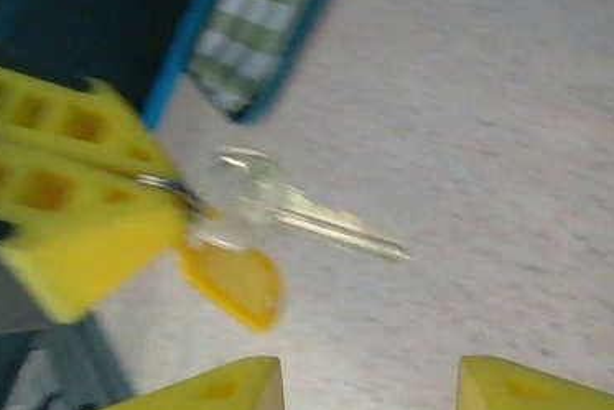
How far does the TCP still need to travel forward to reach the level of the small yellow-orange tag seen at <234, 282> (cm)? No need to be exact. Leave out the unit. 7
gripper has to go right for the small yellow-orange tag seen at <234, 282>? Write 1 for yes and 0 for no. 0
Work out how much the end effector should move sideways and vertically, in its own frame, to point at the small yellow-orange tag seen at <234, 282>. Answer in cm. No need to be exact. 3 left; 3 down
